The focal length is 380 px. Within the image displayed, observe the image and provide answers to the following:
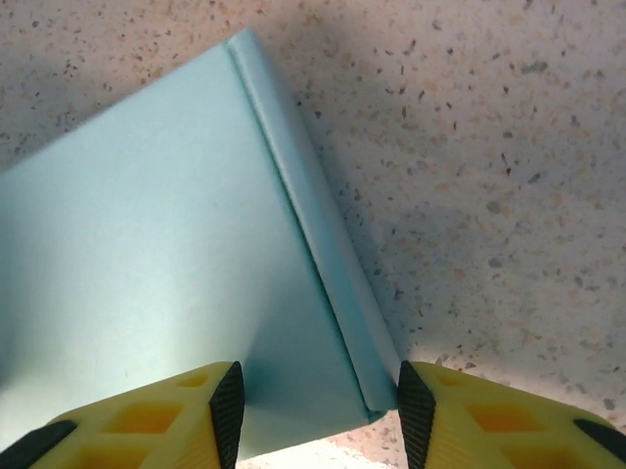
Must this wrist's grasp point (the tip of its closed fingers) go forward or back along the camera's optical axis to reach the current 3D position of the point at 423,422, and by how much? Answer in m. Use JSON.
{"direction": "back", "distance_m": 0.020}

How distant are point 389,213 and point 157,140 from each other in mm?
74

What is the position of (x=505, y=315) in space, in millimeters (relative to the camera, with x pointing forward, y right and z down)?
(118, 59, 24)

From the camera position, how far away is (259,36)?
0.461 ft

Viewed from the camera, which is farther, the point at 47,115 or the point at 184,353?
the point at 47,115

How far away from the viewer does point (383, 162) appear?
5.05 inches

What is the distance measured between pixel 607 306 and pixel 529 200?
0.038 meters

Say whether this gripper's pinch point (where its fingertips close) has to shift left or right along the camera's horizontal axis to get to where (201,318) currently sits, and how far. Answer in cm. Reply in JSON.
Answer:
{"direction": "left", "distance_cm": 3.2}

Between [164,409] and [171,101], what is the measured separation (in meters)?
0.079

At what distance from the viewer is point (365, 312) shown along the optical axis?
95mm

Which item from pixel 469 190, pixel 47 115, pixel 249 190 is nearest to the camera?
pixel 249 190

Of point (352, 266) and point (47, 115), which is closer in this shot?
point (352, 266)

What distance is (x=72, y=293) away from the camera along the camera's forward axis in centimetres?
11.6

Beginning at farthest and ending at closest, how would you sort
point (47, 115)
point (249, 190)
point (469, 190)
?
point (47, 115) → point (469, 190) → point (249, 190)

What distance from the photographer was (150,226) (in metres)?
0.108

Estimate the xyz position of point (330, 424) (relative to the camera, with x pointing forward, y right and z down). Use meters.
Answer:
(0.094, 0.004, 0.046)

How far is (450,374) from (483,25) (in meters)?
0.107

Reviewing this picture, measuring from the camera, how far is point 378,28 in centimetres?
12.9

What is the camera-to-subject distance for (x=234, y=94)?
10.0 cm

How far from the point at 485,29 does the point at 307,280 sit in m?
0.098

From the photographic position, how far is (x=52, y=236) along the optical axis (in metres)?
0.118

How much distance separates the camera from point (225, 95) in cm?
10.1

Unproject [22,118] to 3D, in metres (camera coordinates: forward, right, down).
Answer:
(0.170, -0.132, -0.054)

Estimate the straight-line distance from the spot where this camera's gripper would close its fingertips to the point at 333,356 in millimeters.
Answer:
7

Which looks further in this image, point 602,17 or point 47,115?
point 47,115

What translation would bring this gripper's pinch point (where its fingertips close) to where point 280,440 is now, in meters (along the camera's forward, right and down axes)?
(0.005, -0.010, 0.017)

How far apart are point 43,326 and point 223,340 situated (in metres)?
0.064
